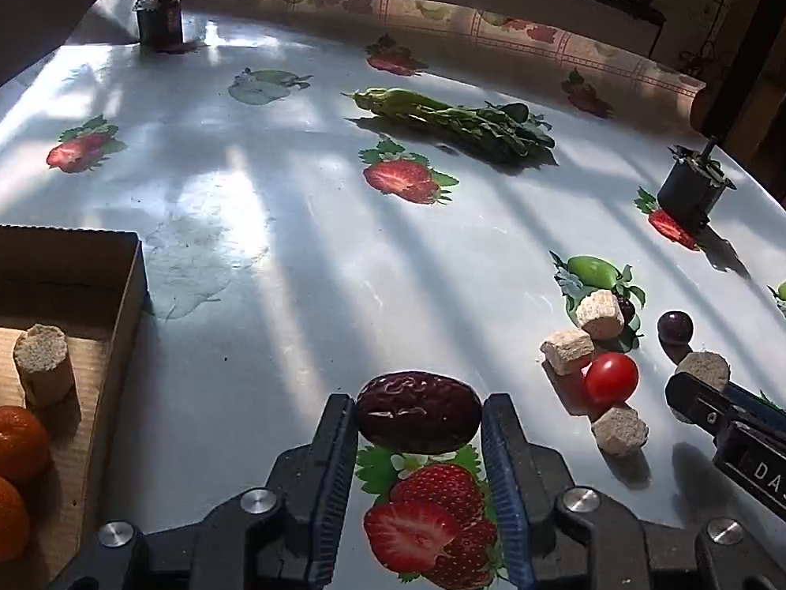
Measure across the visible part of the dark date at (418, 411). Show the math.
True size ≈ 2.4 cm
Opposite edges: (418, 371), (418, 453)
Size in the image = 453 - 371 = 82 px
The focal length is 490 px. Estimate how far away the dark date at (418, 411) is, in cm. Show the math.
Depth = focal length * true size / size in the image = 490 * 2.4 / 82 = 14.3 cm
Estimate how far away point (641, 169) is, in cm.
50.0
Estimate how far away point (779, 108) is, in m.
1.008
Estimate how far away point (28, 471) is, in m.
0.135
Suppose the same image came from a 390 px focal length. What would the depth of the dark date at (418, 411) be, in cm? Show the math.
Depth = focal length * true size / size in the image = 390 * 2.4 / 82 = 11.4 cm
